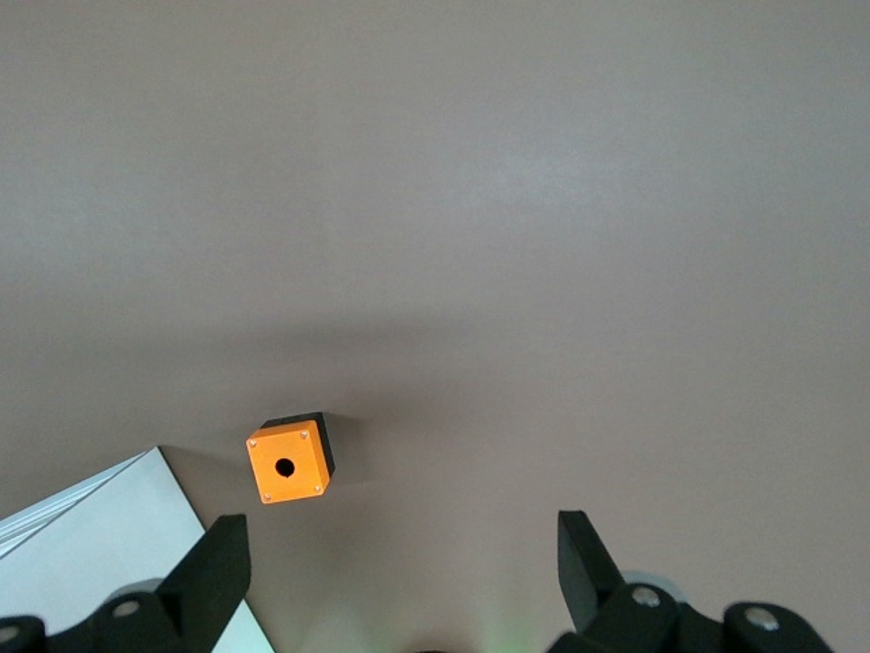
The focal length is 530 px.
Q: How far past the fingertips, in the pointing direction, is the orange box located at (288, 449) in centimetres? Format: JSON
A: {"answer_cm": 40.2}
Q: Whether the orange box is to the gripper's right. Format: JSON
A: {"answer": false}
